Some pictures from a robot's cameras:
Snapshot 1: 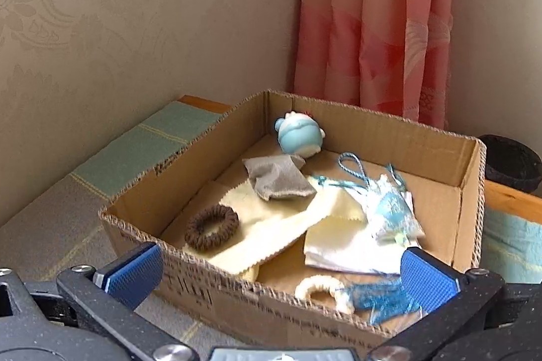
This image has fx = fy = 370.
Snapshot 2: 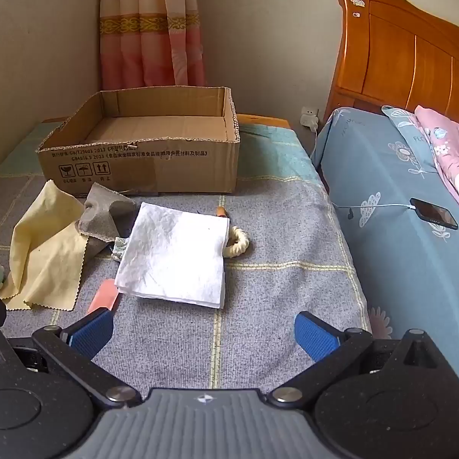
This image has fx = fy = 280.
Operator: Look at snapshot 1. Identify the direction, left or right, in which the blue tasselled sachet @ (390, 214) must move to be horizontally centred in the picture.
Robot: left
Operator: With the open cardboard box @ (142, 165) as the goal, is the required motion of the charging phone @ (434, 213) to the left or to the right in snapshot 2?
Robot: left
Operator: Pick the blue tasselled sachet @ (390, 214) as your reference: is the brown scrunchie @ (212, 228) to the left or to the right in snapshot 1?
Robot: left
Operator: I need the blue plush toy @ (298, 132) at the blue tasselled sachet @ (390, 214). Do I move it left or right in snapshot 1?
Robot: right
